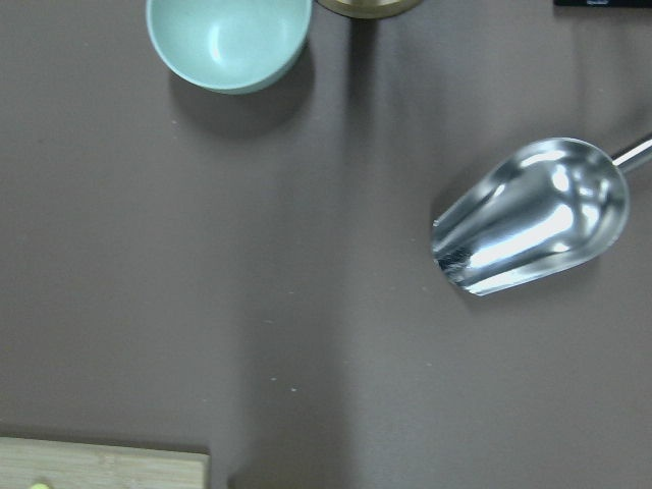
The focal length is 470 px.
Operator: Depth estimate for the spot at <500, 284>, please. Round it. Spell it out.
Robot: Thirty-eight centimetres.
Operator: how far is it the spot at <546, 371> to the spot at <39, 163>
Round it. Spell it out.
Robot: Forty-nine centimetres.
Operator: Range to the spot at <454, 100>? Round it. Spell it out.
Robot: Forty-one centimetres.
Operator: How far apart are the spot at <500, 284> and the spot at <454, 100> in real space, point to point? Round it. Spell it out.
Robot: Sixteen centimetres.
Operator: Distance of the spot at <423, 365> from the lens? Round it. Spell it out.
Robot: Forty centimetres.
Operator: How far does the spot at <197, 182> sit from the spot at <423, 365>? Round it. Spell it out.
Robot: Twenty-six centimetres.
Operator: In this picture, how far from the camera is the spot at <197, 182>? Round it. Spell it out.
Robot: Forty-three centimetres.
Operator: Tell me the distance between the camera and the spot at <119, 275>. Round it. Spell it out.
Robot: Forty-three centimetres.
